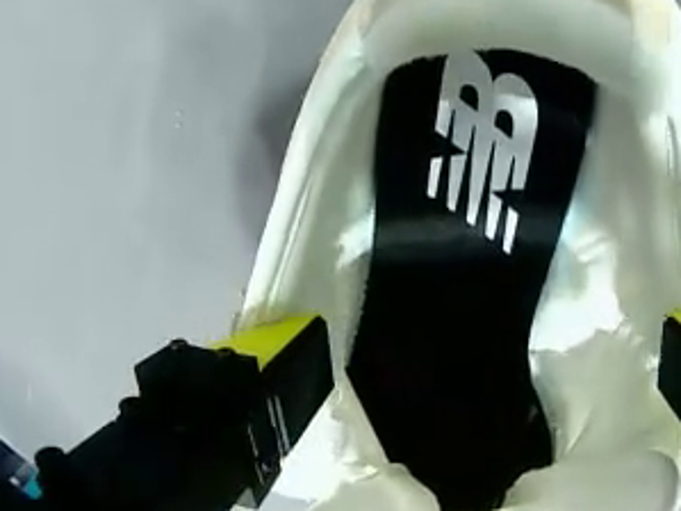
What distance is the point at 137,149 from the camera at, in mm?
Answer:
From where the picture was taken, the point at 137,149 is about 202 millimeters away.
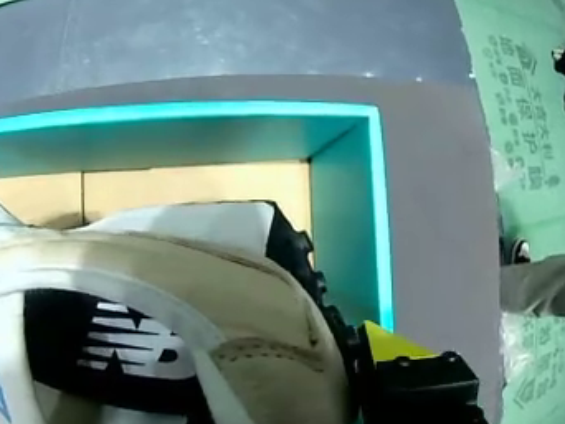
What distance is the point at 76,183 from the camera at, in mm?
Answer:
From where the picture was taken, the point at 76,183 is about 278 millimeters away.
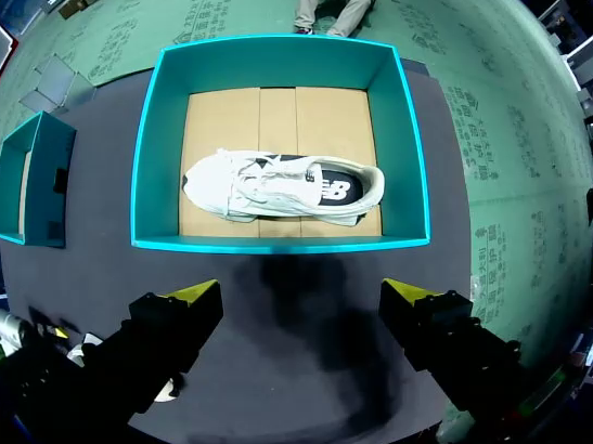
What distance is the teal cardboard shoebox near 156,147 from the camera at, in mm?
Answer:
From where the picture was taken, the teal cardboard shoebox near 156,147 is about 274 millimeters away.
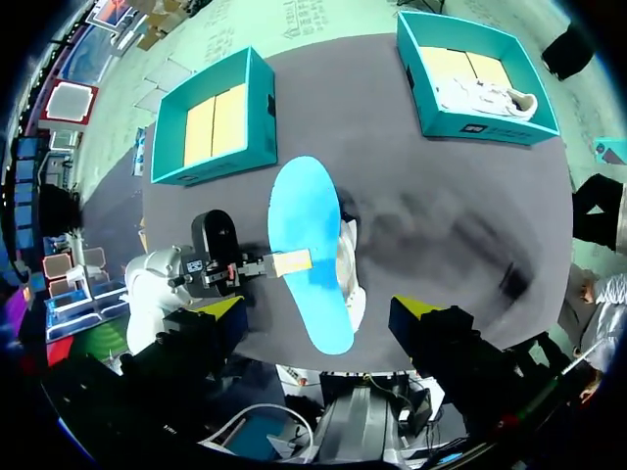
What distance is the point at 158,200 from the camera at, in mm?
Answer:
From where the picture was taken, the point at 158,200 is about 650 millimeters away.
